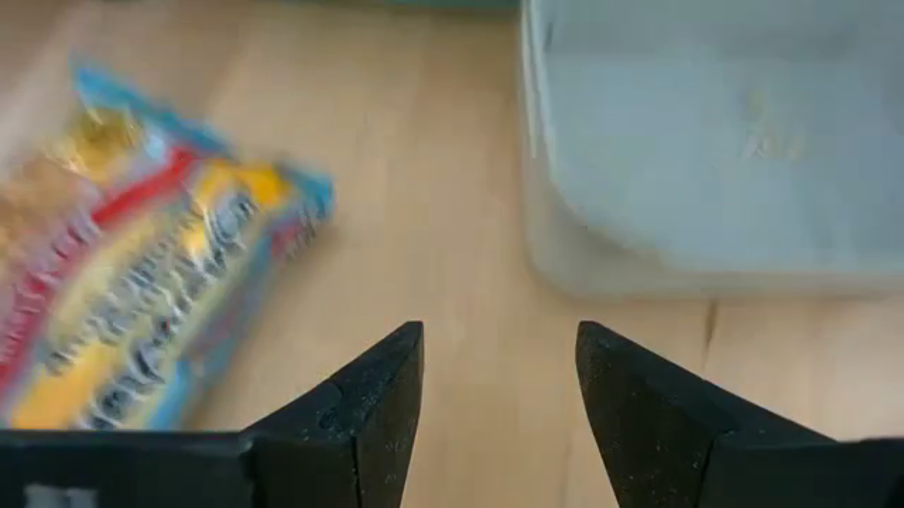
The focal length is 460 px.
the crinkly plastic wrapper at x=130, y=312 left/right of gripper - left
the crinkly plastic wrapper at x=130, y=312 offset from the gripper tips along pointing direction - 41 millimetres
